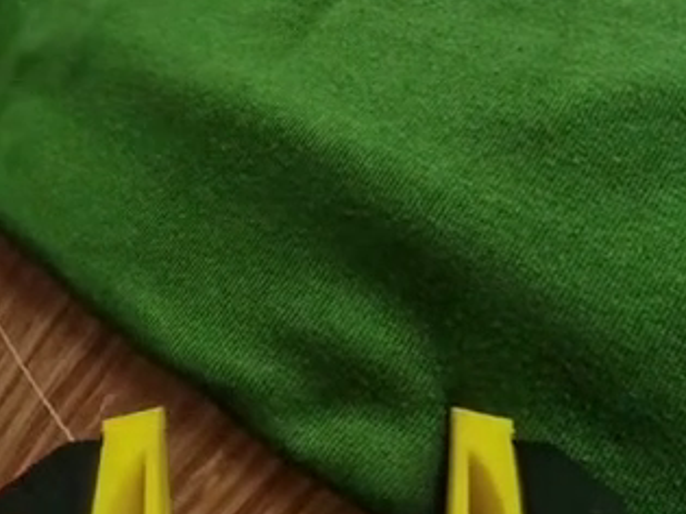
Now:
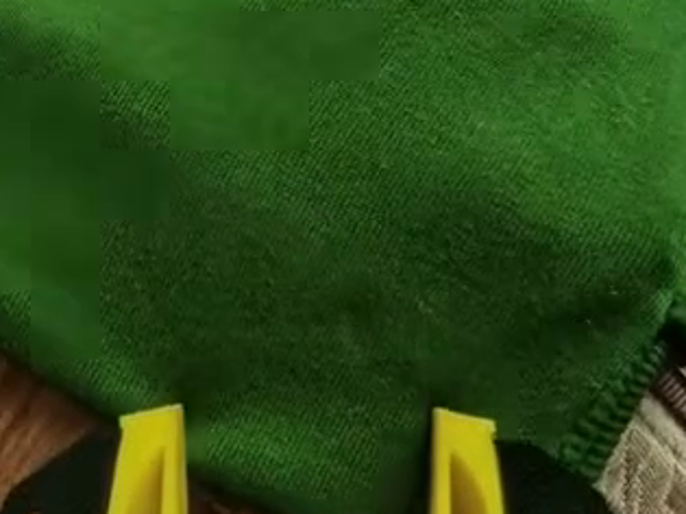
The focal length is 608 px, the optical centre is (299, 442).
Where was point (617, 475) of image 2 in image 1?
out of view
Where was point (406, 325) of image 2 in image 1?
out of view
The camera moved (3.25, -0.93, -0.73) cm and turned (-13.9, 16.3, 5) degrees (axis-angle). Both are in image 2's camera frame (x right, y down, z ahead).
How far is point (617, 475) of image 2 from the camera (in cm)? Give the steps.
In image 1: out of view, so can't triangulate
Depth by eye ≈ 17.9 cm
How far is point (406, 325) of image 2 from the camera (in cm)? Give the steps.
In image 1: out of view, so can't triangulate
Depth by eye ≈ 16.1 cm
